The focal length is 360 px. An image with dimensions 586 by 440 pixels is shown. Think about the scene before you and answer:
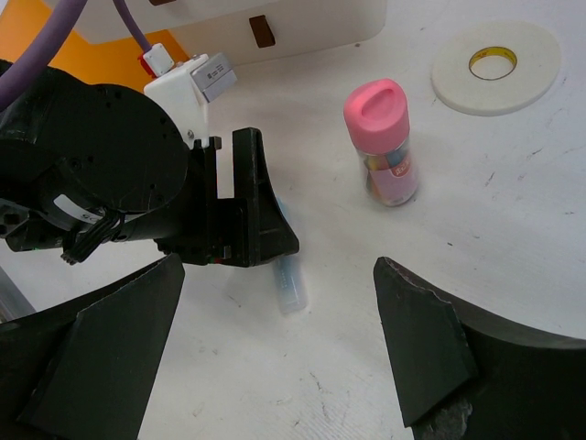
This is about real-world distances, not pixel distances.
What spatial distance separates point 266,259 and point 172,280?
5.62 inches

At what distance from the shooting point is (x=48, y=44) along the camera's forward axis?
12.6cm

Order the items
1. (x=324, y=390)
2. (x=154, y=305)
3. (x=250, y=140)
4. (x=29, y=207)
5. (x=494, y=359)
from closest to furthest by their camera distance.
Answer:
(x=494, y=359) → (x=154, y=305) → (x=29, y=207) → (x=250, y=140) → (x=324, y=390)

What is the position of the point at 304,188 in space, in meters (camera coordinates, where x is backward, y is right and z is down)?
(-0.376, 0.012, -0.039)

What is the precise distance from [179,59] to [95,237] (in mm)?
429

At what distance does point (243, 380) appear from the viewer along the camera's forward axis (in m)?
0.321

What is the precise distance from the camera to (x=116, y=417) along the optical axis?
9.6 centimetres

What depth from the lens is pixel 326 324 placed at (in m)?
0.314

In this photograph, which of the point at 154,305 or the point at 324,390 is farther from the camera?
the point at 324,390

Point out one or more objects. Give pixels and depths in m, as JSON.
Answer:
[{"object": "white tape roll", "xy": [494, 64], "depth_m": 0.348}, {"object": "pink-capped bottle", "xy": [385, 142], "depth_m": 0.241}]

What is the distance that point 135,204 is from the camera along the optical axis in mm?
149

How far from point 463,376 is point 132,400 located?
91mm

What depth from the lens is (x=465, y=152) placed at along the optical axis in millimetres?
329

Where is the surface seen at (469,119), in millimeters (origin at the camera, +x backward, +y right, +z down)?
(-340, 168, -101)

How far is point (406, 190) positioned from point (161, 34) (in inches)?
16.33

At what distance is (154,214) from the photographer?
0.229 metres

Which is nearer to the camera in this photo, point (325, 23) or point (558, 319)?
point (558, 319)

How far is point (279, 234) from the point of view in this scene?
11.89 inches
